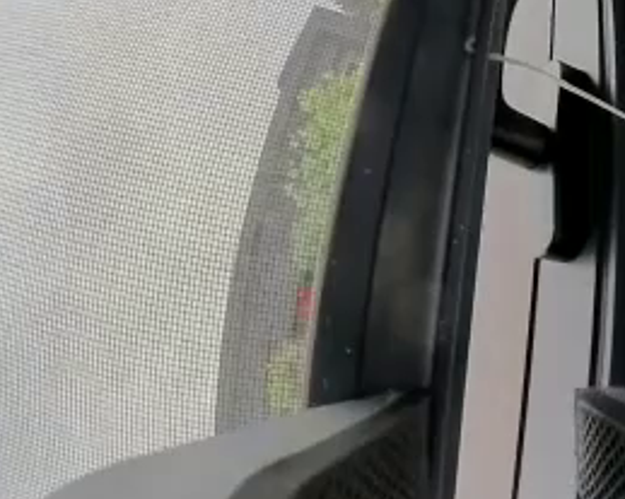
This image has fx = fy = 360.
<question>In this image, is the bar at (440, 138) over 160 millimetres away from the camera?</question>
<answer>no</answer>
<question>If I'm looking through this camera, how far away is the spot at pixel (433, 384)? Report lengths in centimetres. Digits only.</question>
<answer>9.2</answer>
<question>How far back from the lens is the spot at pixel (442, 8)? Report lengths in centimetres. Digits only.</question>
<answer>9.7</answer>
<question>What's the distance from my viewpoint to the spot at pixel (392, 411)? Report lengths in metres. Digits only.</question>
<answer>0.081</answer>
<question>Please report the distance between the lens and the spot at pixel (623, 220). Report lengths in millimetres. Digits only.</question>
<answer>130</answer>
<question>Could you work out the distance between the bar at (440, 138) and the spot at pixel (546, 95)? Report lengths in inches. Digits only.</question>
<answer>4.5</answer>
